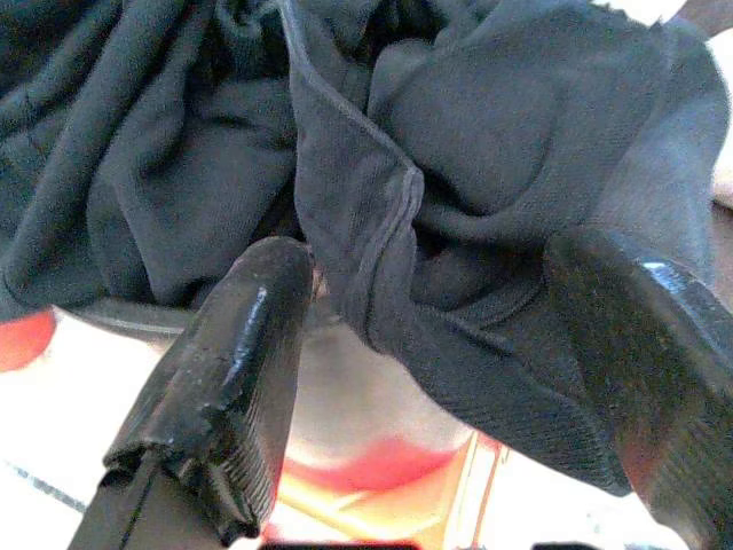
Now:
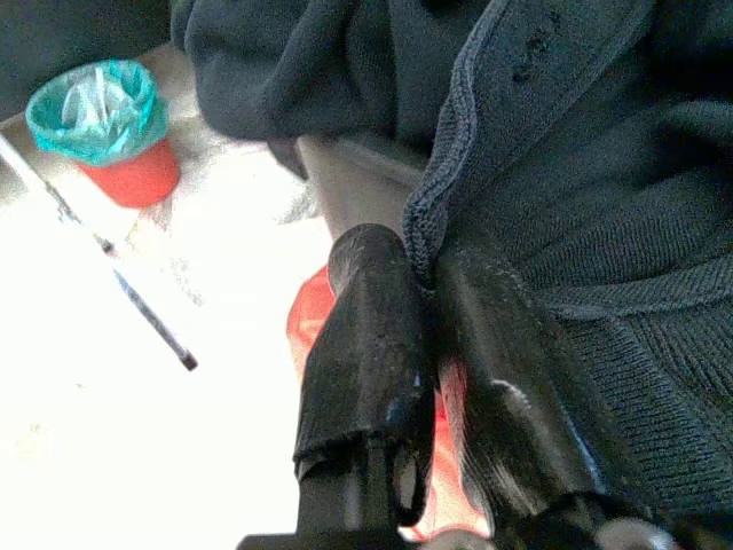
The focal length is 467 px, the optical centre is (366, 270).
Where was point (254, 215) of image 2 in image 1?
[110, 340]
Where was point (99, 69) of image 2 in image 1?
out of view
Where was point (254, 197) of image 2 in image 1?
hidden
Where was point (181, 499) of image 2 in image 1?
out of view
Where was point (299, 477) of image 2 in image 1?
on the gripper
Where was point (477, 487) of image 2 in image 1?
on the gripper
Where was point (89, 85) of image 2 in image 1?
out of view
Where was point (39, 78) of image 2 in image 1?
out of view
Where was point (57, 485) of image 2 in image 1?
out of view
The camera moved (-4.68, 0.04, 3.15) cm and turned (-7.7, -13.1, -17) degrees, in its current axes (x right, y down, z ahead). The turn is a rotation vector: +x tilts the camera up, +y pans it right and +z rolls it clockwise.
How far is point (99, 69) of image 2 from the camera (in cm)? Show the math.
Match in image 1: out of view, so can't triangulate
Estimated depth ≈ 82.3 cm
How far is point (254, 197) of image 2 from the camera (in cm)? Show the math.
Match in image 1: hidden, so can't triangulate
Estimated depth ≈ 88.6 cm
